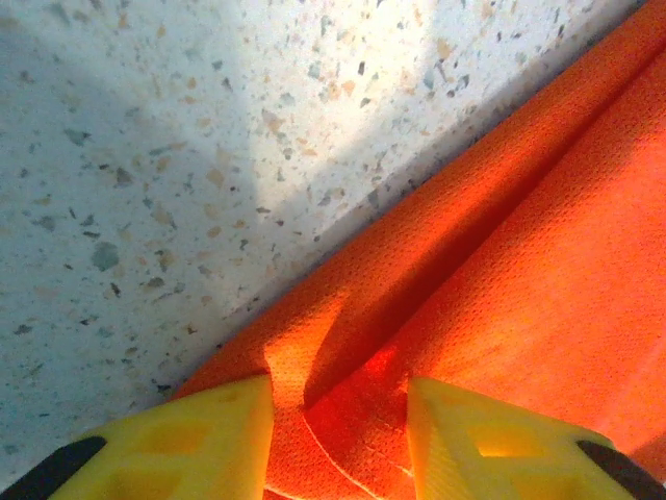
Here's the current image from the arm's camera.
Prompt: Determine the axial distance between the fingertips and the orange cloth @ (500, 240). Report lengths in cm. Format: JSON
Response: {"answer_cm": 2.3}

Prompt: Would you need to slide right to line up with the orange cloth @ (500, 240)? Format: JSON
Response: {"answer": true}

Prompt: Wrist camera view: which way, up or down, to aim the gripper at the orange cloth @ (500, 240)? Format: JSON
Response: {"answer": "up"}

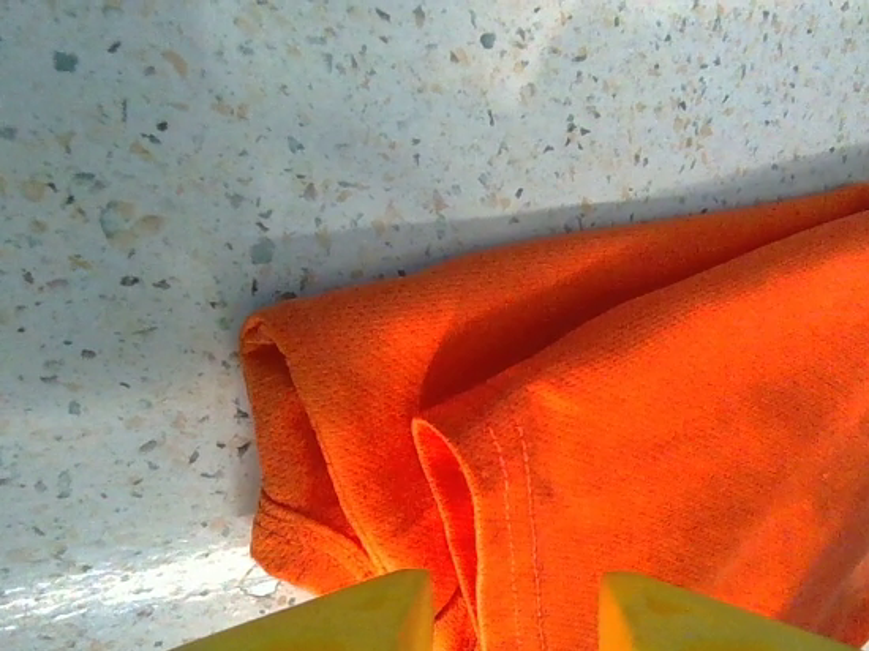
Prompt: Determine the axial distance between the fingertips and the t-shirt @ (711, 397). Report lengths in cm. Format: JSON
Response: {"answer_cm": 7.6}

Prompt: Would you need to slide right to line up with the t-shirt @ (711, 397)? Format: JSON
Response: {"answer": true}

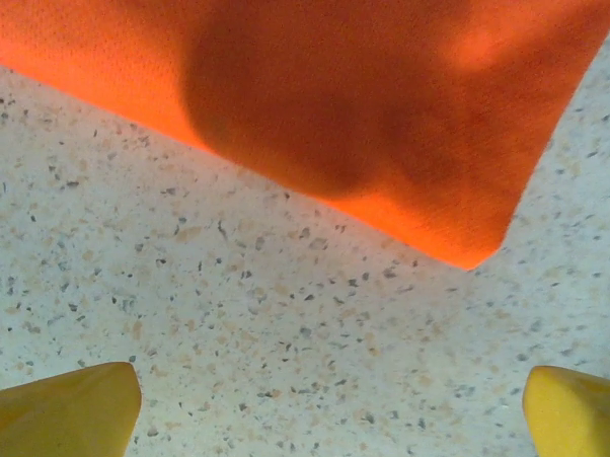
Prompt: Determine the axial distance between the fingertips and the inside-out t-shirt @ (334, 91). Report lengths in cm. Format: JSON
Response: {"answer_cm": 4.9}

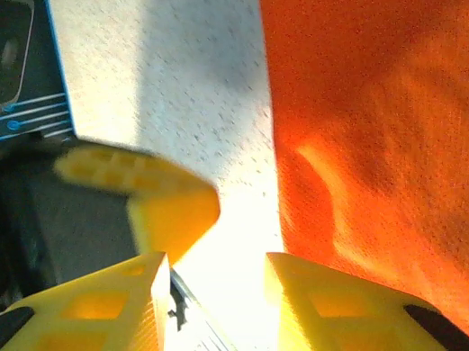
Prompt: Determine the axial distance between the fingertips and the t-shirt @ (389, 81). Report lengths in cm. Format: JSON
Response: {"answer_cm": 5.6}

